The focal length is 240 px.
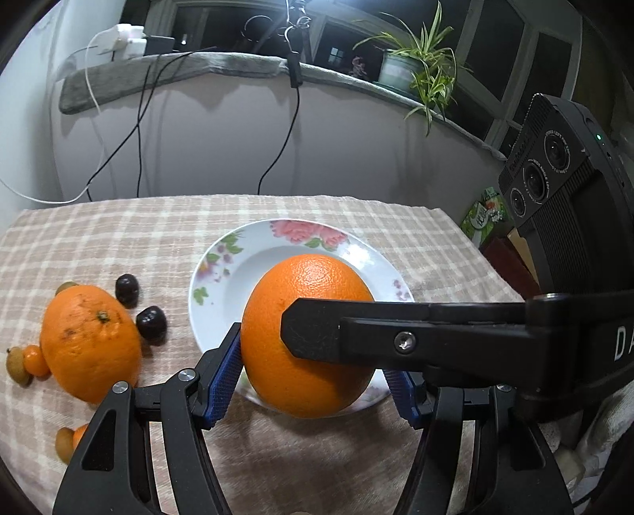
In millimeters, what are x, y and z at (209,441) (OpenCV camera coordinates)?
(-62, 108, 108)

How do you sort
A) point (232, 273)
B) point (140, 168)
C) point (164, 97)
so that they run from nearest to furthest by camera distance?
point (232, 273) → point (164, 97) → point (140, 168)

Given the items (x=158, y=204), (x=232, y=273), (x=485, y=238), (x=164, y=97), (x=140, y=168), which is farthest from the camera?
(x=485, y=238)

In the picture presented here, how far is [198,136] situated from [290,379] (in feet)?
1.431

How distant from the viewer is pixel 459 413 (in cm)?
5.1

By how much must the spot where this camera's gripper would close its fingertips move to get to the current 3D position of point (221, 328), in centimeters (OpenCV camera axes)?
(-6.0, 0.9, 2.0)

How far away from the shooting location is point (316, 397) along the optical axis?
0.078 metres

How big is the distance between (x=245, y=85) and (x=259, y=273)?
0.337 meters

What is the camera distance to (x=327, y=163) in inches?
19.09

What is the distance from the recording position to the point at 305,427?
0.131m

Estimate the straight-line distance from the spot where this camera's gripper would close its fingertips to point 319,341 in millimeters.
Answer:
65

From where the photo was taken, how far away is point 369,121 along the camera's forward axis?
431 millimetres

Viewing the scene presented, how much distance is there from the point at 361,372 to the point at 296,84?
1.319 ft

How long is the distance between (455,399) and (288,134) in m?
0.464

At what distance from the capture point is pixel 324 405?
80 mm

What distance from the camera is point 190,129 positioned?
1.134 feet

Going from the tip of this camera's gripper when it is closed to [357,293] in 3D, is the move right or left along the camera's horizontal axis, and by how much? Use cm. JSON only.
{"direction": "right", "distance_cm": 2.0}

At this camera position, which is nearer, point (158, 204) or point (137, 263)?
point (137, 263)

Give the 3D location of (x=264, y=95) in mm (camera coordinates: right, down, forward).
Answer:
(-83, -291, 345)

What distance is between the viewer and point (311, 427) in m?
0.131

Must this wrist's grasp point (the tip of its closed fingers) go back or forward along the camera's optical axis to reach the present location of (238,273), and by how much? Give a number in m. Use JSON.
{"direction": "forward", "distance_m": 0.062}

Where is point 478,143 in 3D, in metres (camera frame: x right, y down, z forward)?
(0.489, -0.352, 0.527)

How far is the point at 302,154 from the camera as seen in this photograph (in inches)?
17.88

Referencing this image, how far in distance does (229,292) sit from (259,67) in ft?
1.202

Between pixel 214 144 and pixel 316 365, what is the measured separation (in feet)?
1.426

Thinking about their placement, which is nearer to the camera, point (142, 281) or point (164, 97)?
point (142, 281)

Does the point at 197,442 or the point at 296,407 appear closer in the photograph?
the point at 197,442
